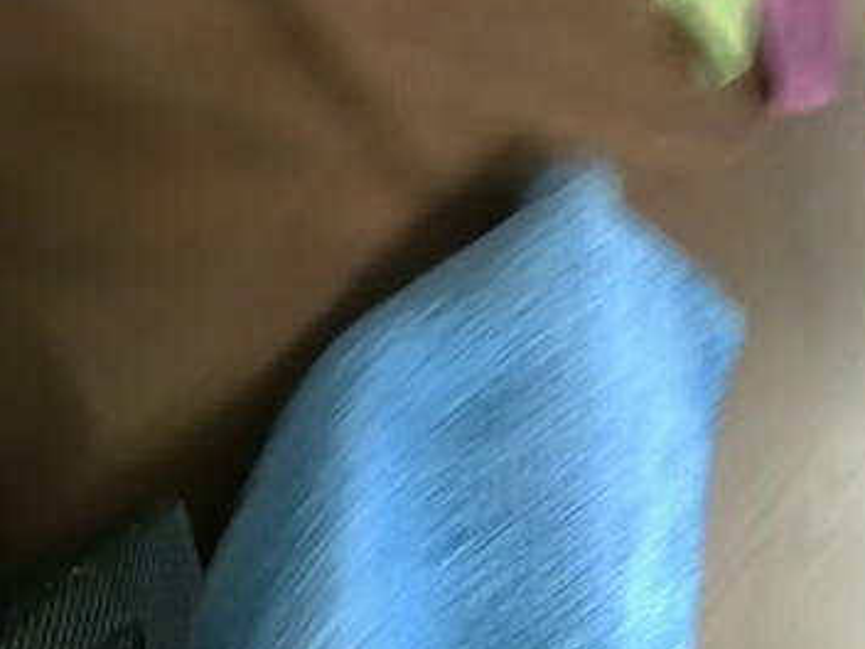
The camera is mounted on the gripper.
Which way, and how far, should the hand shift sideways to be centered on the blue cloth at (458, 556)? Left 1.7cm
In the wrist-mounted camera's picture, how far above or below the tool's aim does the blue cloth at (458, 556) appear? Down 4.7cm
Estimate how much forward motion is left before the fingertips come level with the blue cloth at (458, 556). 4.2cm
